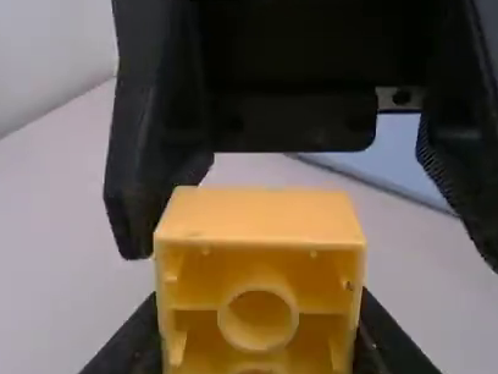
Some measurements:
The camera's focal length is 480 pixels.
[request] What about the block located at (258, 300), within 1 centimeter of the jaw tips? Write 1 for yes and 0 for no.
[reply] 0
